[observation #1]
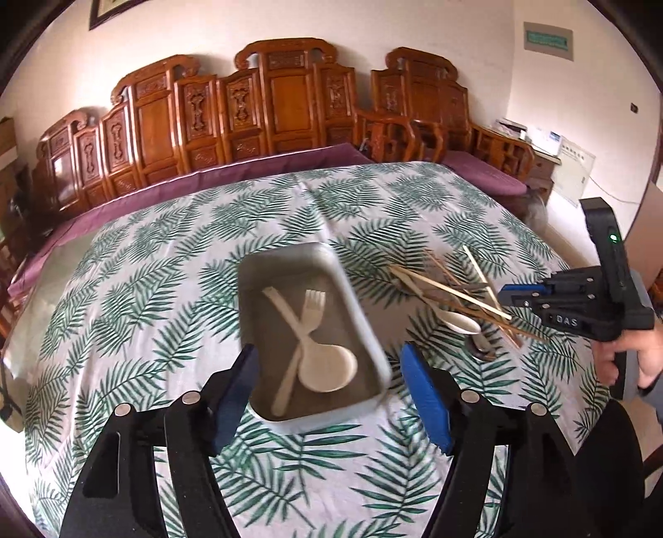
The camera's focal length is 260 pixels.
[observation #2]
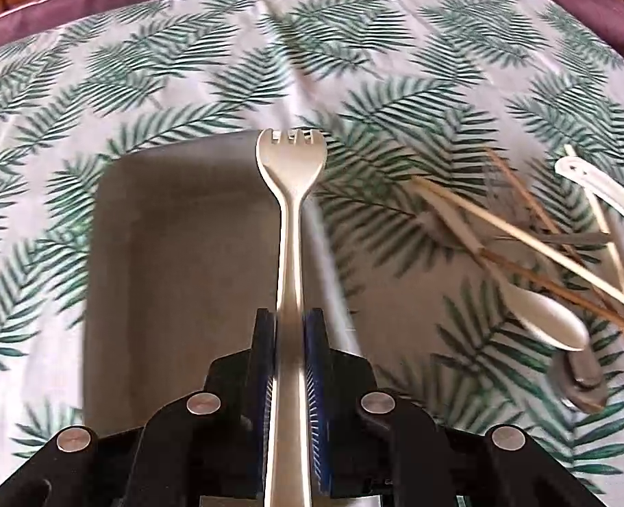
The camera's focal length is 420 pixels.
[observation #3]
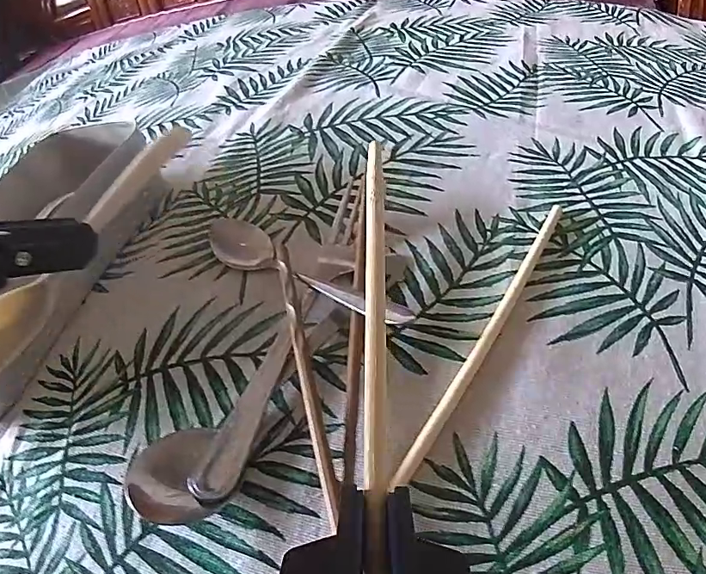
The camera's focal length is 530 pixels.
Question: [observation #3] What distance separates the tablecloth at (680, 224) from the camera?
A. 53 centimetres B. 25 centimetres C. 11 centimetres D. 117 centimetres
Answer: B. 25 centimetres

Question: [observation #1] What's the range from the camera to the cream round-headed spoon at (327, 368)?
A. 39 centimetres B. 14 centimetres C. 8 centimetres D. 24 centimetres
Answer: D. 24 centimetres

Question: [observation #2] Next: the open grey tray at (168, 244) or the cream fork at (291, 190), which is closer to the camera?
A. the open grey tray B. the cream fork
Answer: B. the cream fork

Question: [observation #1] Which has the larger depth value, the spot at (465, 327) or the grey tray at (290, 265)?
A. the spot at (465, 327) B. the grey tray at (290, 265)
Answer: B. the grey tray at (290, 265)

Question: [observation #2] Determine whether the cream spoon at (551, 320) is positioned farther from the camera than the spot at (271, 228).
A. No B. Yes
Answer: A. No

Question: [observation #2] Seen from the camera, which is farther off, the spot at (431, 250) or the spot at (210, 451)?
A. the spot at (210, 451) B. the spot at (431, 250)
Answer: B. the spot at (431, 250)

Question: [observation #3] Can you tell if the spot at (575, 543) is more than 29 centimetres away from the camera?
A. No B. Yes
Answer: A. No

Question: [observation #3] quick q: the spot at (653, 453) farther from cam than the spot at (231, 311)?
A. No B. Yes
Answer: A. No

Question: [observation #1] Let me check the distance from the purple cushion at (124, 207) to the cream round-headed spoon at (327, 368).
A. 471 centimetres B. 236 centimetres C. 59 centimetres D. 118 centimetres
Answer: D. 118 centimetres

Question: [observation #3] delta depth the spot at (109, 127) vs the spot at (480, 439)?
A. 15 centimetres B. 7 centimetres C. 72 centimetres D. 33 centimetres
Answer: A. 15 centimetres

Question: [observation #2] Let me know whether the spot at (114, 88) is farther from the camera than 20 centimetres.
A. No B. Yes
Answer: B. Yes

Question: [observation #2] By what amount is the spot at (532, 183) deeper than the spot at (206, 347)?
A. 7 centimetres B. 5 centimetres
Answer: A. 7 centimetres

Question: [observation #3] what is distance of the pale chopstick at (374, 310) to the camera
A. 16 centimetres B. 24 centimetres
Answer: A. 16 centimetres

